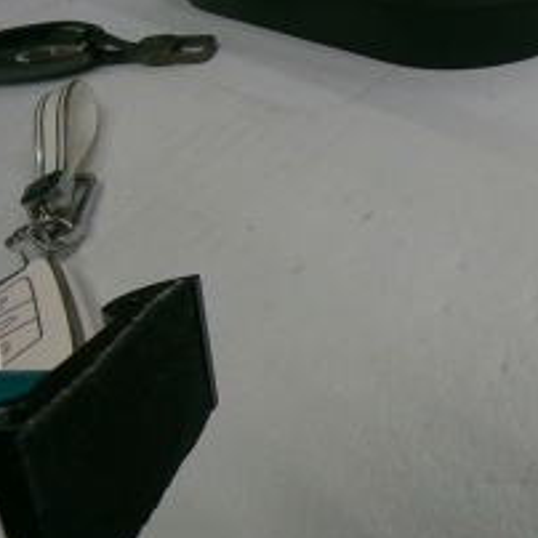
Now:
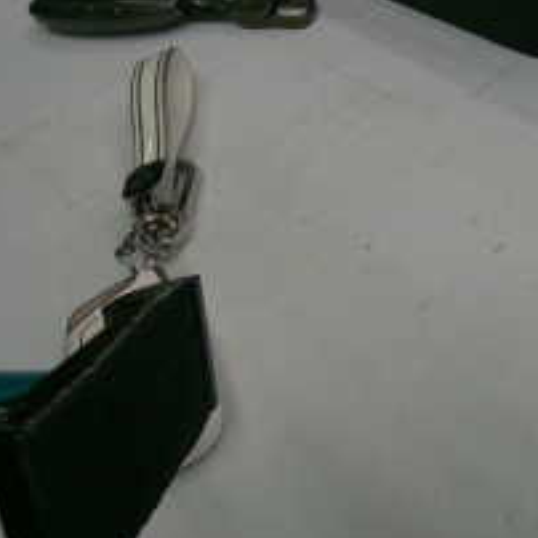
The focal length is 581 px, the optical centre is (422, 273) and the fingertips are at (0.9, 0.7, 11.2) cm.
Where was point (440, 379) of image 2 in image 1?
[309, 325]
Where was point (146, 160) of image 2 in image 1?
[46, 172]
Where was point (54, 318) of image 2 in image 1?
out of view
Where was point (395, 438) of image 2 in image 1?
[265, 377]
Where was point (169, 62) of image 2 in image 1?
[71, 91]
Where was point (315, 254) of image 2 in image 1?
[202, 238]
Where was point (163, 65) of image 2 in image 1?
[66, 94]
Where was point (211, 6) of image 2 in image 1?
[121, 51]
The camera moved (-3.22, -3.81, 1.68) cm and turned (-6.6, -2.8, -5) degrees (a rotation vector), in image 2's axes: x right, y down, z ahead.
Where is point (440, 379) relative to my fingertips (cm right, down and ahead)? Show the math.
In image 1: (309, 325)
Lens distortion: small
Without the rotation = (309, 325) rotated by (6.6, 2.8, 5) degrees = (337, 249)
Parallax in y = 249 - 379 = -130 px
Pixels from centre = 249 - 273 = -24 px
Depth = (focal length · move down - pixels from centre · move ahead) / parallax = (581 · (-3.81) - (-24) · 1.68) / (-130) = (-2213.61 - (-40.32)) / (-130) = -2173.29 / (-130) = 16.7 cm
Right of the camera = (x - centre x) · depth / focal length = (440 - 422) · 16.7 / 581 = 0.5 cm
Down from the camera = (y - centre y) · depth / focal length = (379 - 273) · 16.7 / 581 = 3.0 cm
Offset = (right, down, depth) - fingertips = (0.5, 3.0, 16.7) - (0.9, 0.7, 11.2) = (-0.4, 2.3, 5.5) cm
Is that point where the fingertips would close? no
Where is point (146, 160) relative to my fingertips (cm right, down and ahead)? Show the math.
In image 1: (46, 172)
Lens distortion: small
Without the rotation = (46, 172) rotated by (6.6, 2.8, 5) degrees = (88, 74)
Parallax in y = 74 - 160 = -86 px
Pixels from centre = 74 - 273 = -199 px
Depth = (focal length · move down - pixels from centre · move ahead) / parallax = (581 · (-3.81) - (-199) · 1.68) / (-86) = (-2213.61 - (-334.32)) / (-86) = -1879.29 / (-86) = 21.9 cm
Right of the camera = (x - centre x) · depth / focal length = (146 - 422) · 21.9 / 581 = -10.4 cm
Down from the camera = (y - centre y) · depth / focal length = (160 - 273) · 21.9 / 581 = -4.3 cm
Offset = (right, down, depth) - fingertips = (-10.4, -4.3, 21.9) - (0.9, 0.7, 11.2) = (-11.3, -5.0, 10.7) cm
Is that point where the fingertips would close? no
